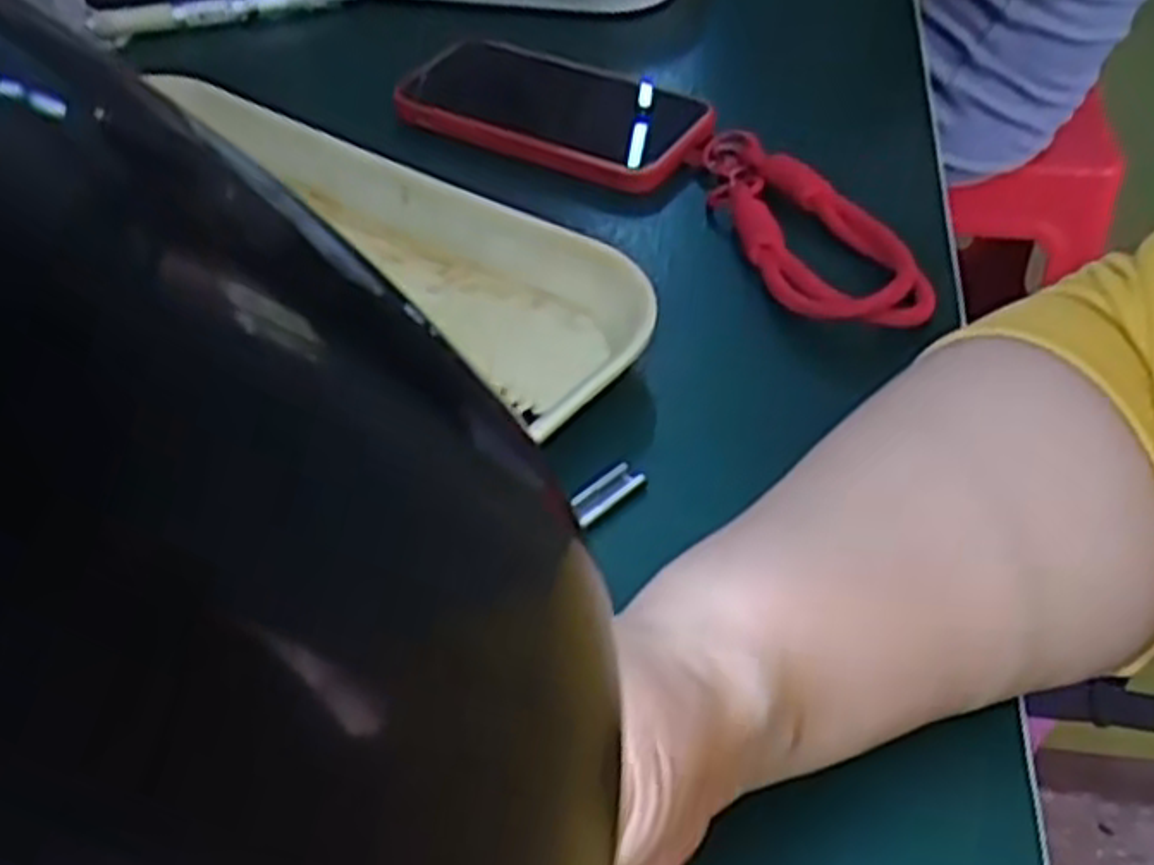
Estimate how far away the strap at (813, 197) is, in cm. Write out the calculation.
Opposite edges: (700, 153), (925, 325)
Actual size ≈ 10.9 cm
Apparent size = √((925 - 700)² + (325 - 153)²) = 283 px
Focal length ≈ 1110 px
Distance from the camera = focal length × actual size / apparent size = 1110 × 10.9 / 283 = 42.8 cm
